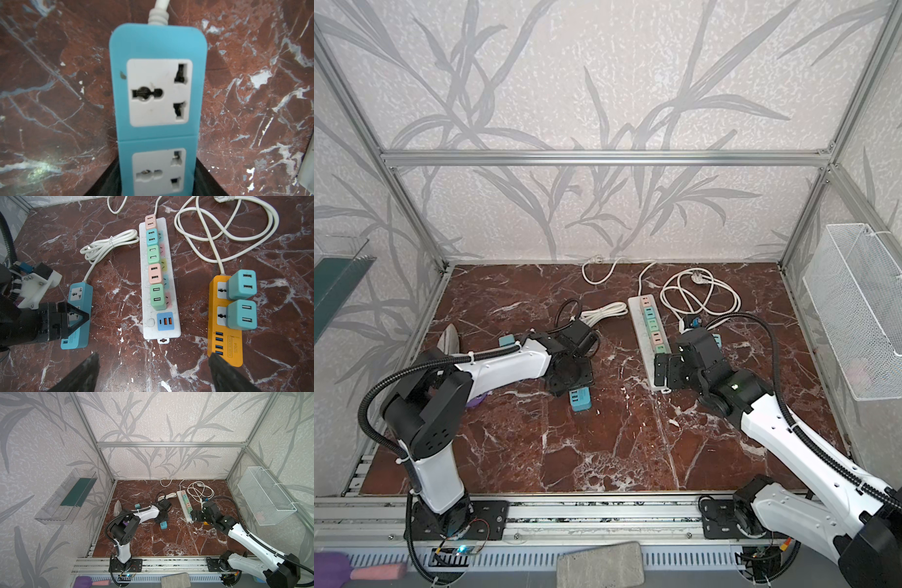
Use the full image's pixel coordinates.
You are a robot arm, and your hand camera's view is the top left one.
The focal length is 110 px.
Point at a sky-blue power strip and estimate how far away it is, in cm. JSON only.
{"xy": [158, 45], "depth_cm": 5.3}
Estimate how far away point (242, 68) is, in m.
0.096
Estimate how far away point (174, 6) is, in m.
0.078
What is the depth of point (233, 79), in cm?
9.7
